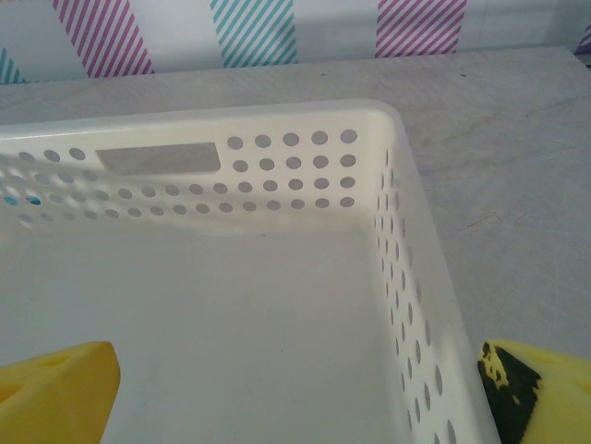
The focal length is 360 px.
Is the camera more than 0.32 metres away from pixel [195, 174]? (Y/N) N
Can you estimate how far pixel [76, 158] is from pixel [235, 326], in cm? 12.8 centimetres
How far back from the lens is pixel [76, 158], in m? 0.201 metres
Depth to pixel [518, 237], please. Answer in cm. 21.6 centimetres
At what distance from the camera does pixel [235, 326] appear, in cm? 19.2 centimetres
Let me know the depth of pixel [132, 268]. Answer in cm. 22.5 centimetres
